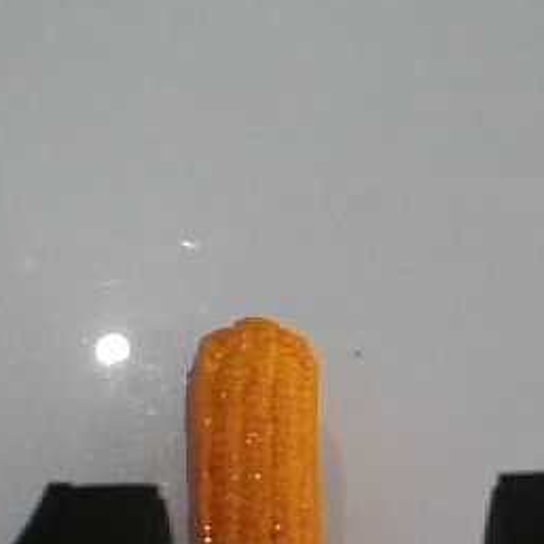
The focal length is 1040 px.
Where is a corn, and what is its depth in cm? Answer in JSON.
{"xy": [255, 371], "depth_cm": 34.8}
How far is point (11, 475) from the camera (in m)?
0.373
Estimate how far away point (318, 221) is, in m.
0.439
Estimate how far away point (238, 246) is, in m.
0.431
